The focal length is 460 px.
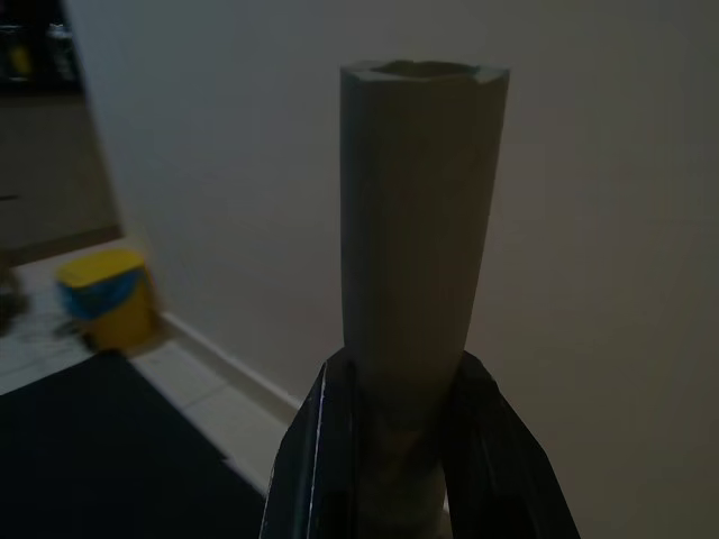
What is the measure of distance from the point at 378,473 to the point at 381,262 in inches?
1.76

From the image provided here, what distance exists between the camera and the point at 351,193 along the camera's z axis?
69 mm

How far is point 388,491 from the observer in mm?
90

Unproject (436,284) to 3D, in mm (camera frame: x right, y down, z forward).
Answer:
(12, 3, 70)

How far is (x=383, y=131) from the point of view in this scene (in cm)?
6.1

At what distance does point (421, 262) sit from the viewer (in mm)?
68

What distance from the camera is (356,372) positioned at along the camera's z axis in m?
0.081

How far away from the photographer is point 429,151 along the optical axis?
0.061 meters

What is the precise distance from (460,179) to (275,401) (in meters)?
1.051

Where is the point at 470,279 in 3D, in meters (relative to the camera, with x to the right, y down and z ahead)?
(0.018, 0.002, 0.075)

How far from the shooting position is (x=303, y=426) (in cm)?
7.1

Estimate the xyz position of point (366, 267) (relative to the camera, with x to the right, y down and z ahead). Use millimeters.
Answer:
(1, 0, 71)

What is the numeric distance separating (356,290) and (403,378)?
1.8 cm

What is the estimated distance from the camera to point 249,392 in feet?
3.682

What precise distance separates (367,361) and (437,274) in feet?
0.066

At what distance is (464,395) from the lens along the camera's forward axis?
79 millimetres

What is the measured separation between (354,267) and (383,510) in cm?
5.2
